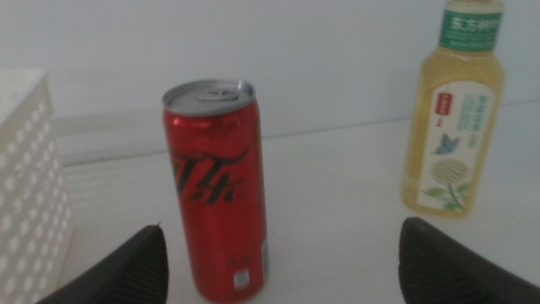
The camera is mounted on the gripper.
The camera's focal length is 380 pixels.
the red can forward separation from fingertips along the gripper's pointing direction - 91 mm
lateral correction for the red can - left
